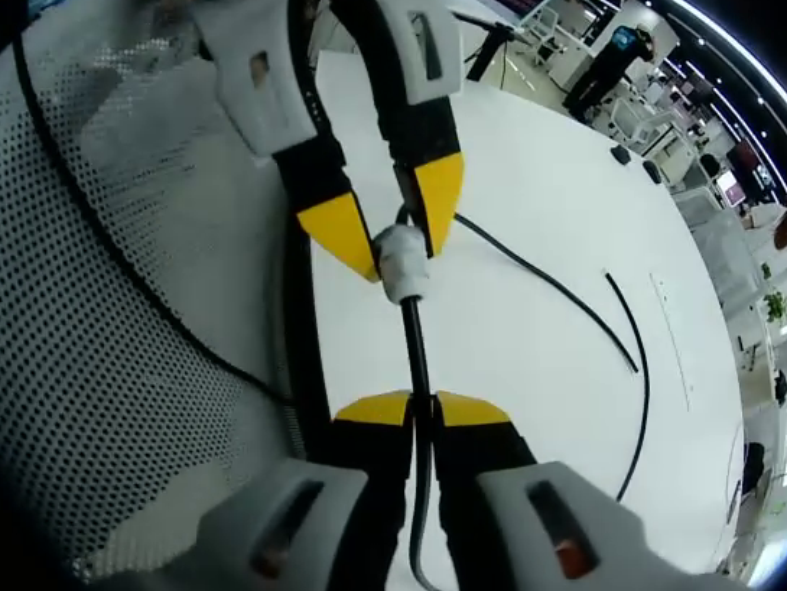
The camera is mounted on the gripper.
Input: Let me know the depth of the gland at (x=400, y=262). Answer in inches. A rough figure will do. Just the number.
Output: 4
